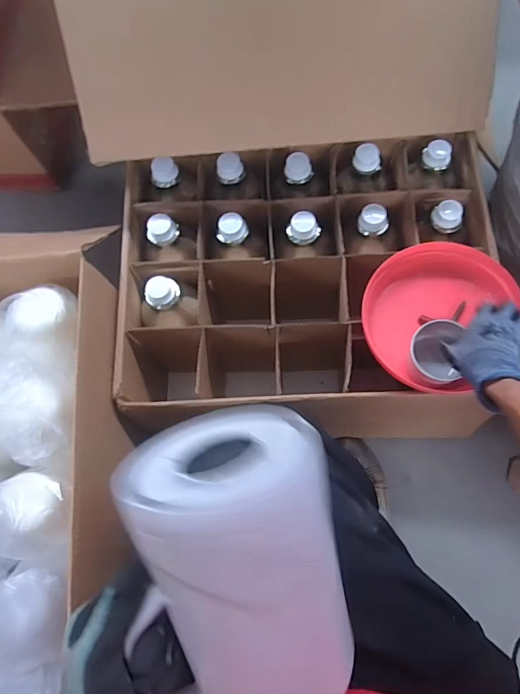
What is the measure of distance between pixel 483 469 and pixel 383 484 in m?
0.194

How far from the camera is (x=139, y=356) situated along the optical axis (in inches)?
31.12

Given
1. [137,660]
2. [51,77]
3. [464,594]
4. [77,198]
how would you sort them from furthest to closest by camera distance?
[77,198] > [51,77] > [464,594] > [137,660]

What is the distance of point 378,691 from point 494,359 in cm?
35.3

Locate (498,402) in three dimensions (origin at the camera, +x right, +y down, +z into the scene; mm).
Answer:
(251, 59, 423)

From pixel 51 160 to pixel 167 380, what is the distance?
62.9 centimetres

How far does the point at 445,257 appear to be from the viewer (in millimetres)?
629

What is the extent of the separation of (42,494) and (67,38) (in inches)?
24.46

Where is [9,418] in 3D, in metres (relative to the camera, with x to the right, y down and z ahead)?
(-0.309, 0.092, 0.550)

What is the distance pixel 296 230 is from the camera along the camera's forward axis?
0.727 metres

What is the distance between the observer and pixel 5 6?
3.146 ft

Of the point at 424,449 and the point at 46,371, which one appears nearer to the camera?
the point at 46,371

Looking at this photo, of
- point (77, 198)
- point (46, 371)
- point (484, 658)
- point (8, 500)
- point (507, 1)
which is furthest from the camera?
point (77, 198)

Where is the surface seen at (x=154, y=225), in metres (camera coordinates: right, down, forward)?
(-0.172, -0.198, 0.752)

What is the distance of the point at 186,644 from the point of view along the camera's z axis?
0.283 metres

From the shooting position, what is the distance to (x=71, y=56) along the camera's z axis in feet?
2.205

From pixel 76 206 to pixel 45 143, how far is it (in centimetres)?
15.5

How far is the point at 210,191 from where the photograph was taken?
2.784 feet

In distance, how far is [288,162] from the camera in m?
0.771

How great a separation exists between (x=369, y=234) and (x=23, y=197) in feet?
3.004

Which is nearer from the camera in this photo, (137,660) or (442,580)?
(137,660)

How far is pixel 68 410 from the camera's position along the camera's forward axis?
0.589 m

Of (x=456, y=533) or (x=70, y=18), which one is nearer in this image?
(x=70, y=18)
